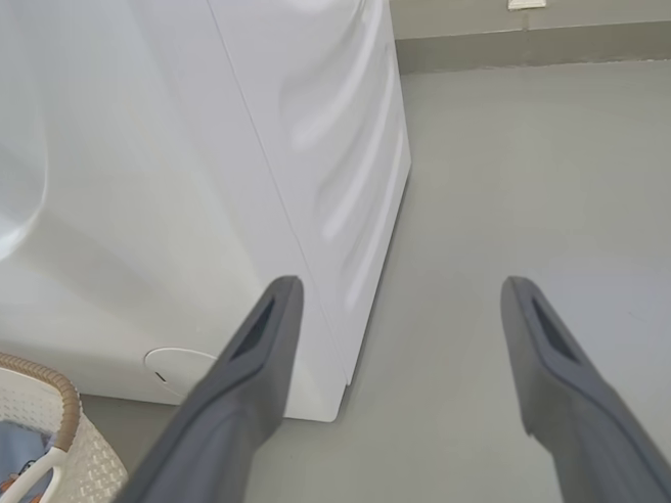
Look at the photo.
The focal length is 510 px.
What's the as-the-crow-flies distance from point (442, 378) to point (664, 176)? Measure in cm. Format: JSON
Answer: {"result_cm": 38.3}
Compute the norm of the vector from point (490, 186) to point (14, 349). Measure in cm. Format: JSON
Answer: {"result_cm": 54.2}
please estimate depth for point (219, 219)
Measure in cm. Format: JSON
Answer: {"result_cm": 28.2}
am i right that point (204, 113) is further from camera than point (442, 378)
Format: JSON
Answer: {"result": false}
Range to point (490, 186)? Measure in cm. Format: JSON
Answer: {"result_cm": 63.7}
